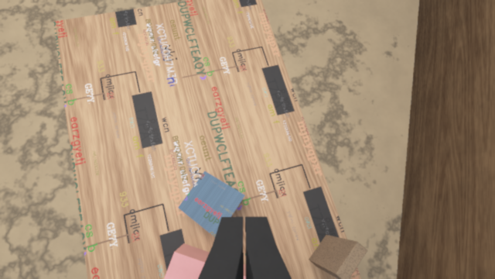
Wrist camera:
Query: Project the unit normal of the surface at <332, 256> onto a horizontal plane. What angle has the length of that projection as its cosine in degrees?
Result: 0
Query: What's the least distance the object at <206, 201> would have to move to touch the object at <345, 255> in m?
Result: 0.129
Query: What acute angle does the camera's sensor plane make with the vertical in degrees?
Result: 74
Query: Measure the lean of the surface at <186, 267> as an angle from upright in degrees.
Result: 90
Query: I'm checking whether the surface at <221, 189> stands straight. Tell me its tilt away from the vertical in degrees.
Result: 57
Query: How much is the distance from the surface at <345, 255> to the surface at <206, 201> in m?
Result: 0.189
